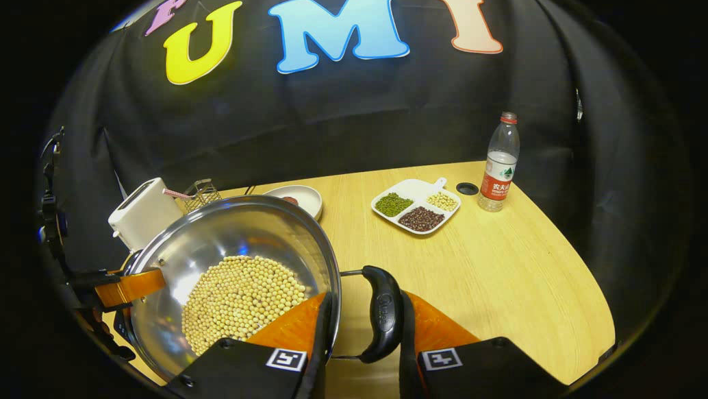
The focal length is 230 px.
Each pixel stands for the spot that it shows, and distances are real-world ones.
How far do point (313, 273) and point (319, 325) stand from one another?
91 mm

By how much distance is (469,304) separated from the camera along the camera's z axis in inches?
9.63

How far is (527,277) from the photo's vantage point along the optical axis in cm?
24.8

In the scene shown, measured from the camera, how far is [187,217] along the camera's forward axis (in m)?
0.218

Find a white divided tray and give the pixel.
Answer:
(416, 206)

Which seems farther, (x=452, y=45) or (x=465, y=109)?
(x=465, y=109)

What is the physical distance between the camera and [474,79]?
46.5cm

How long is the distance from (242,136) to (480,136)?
0.723 meters

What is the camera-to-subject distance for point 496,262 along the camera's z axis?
29.3 centimetres

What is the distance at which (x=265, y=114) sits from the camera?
0.543m

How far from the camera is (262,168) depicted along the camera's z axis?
64.2 centimetres

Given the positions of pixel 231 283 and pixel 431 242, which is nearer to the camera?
pixel 231 283

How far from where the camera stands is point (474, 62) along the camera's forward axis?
16.97 inches

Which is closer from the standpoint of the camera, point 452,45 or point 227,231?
point 227,231

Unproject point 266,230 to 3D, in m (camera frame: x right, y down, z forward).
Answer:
(-0.095, 0.037, 0.222)

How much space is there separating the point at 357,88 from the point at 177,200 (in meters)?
0.737

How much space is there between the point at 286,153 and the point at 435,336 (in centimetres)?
63.1

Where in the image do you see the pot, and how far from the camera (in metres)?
(231, 271), 0.210 metres

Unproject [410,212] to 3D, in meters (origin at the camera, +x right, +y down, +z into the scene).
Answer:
(0.112, 0.030, 0.425)
